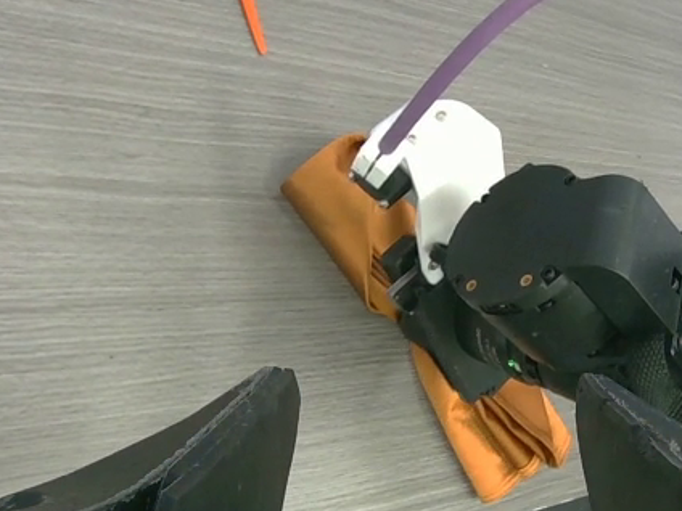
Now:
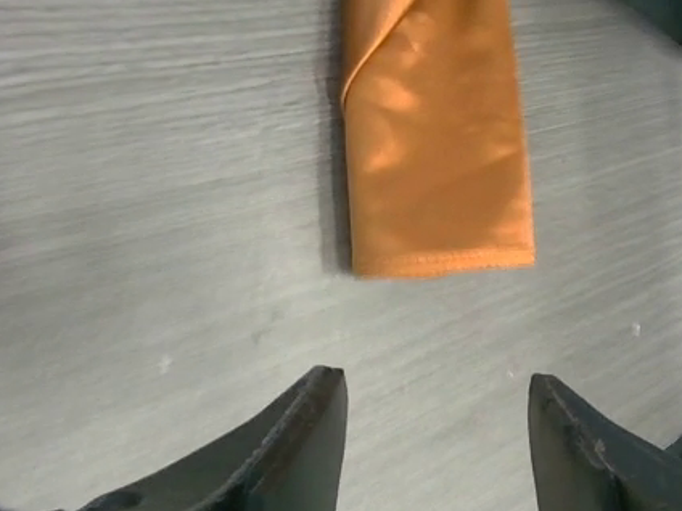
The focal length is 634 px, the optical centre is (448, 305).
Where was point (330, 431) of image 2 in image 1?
on the gripper
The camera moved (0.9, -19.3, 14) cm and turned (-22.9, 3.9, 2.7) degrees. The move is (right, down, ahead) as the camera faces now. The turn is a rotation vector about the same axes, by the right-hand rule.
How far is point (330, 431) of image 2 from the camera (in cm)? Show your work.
In image 1: it moves with the camera, so can't triangulate
Depth by eye ≈ 12.6 cm
